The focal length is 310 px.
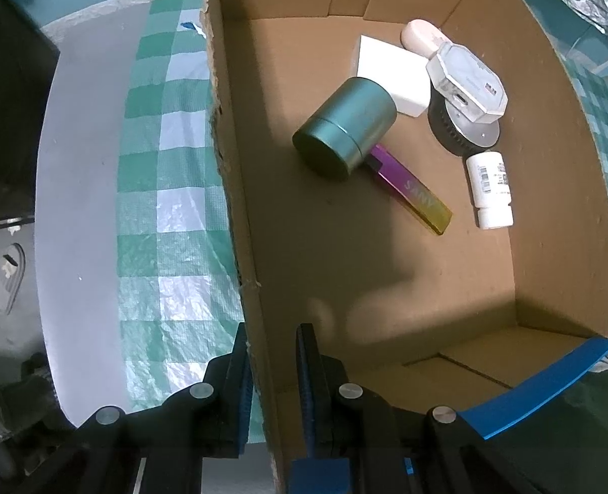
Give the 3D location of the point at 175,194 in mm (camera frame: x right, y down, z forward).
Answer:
(-86, -36, 194)

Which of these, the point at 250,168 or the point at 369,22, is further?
the point at 369,22

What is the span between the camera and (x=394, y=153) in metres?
0.22

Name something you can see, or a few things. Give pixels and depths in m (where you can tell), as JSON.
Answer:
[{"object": "flat white square block", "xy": [396, 75], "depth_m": 0.192}, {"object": "clear octagonal case", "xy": [468, 83]}]

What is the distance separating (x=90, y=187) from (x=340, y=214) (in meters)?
0.18

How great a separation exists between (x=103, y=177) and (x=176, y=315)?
4.55 inches

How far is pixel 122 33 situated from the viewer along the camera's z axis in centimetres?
19.4

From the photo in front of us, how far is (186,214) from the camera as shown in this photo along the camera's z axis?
0.636 ft

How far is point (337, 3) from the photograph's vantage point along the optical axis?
203mm

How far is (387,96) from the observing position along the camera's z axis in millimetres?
175

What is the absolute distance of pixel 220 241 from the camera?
19.6 centimetres

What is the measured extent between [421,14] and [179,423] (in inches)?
13.35

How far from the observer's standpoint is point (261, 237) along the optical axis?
0.650 ft

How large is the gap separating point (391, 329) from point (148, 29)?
0.32 m

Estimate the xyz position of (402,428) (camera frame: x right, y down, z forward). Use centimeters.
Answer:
(2.7, 4.8, 6.9)

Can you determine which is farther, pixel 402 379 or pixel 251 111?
pixel 251 111

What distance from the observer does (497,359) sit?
167 mm
